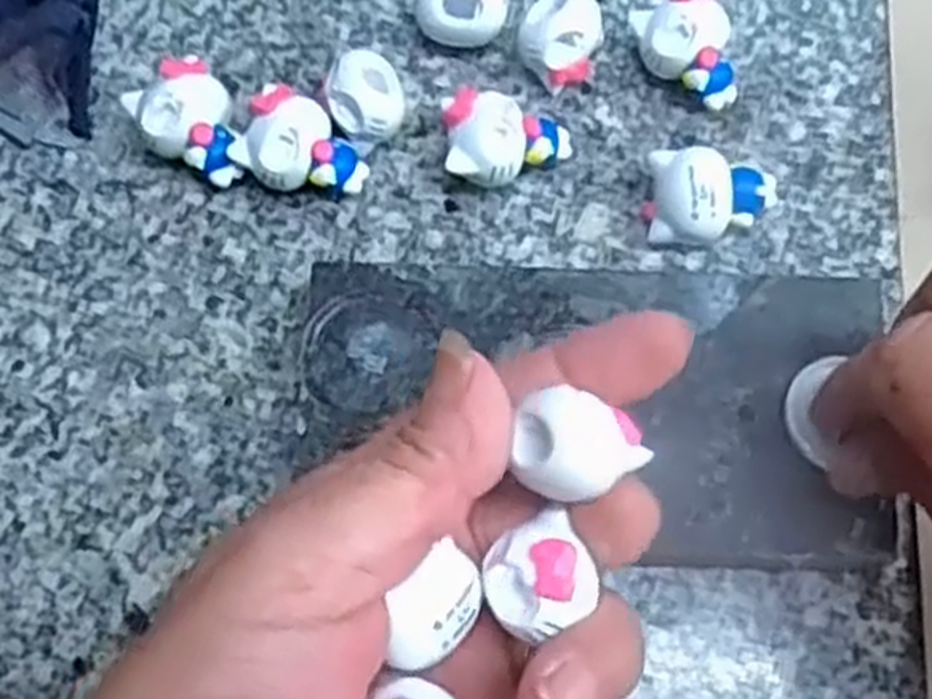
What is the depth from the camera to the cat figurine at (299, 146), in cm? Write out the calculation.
Opposite edges: (248, 108), (369, 173)
True size parallel to the image plane: about 3.8 cm
Size in the image = sqrt((369 - 248)^2 + (173 - 108)^2) = 137 px
Focal length: about 1100 px
Distance from the camera = focal length * true size / size in the image = 1100 * 3.8 / 137 = 30.5 cm
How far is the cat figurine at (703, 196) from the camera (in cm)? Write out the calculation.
Opposite edges: (650, 199), (778, 199)
True size parallel to the image plane: about 3.5 cm
Size in the image = 778 - 650 = 128 px
Distance from the camera = focal length * true size / size in the image = 1100 * 3.5 / 128 = 30.1 cm
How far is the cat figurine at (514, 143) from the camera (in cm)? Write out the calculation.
Opposite edges: (446, 136), (570, 136)
True size parallel to the image plane: about 3.4 cm
Size in the image = 570 - 446 = 124 px
Distance from the camera = focal length * true size / size in the image = 1100 * 3.4 / 124 = 30.2 cm
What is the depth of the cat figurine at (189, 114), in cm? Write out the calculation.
Opposite edges: (159, 62), (242, 177)
True size parallel to the image plane: about 3.9 cm
Size in the image = sqrt((242 - 159)^2 + (177 - 62)^2) = 142 px
Distance from the camera = focal length * true size / size in the image = 1100 * 3.9 / 142 = 30.2 cm
